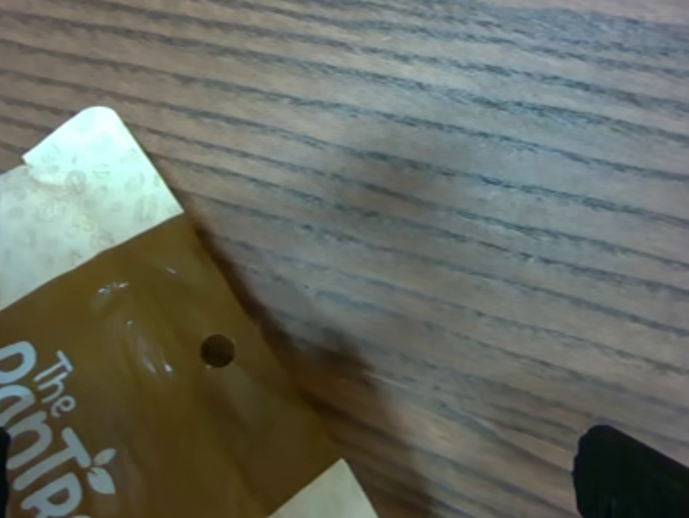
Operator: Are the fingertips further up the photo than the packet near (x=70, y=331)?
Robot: no
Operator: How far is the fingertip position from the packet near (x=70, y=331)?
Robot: ~6 cm
